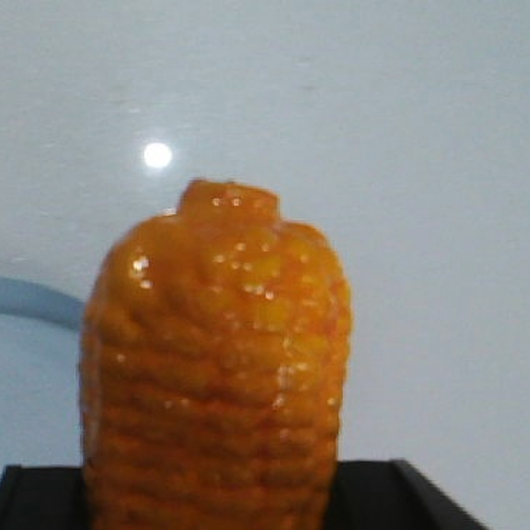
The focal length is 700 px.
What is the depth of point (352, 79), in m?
0.311
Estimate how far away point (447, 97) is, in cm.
31.2
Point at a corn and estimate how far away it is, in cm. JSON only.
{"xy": [217, 327], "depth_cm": 9.2}
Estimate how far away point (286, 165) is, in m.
0.300
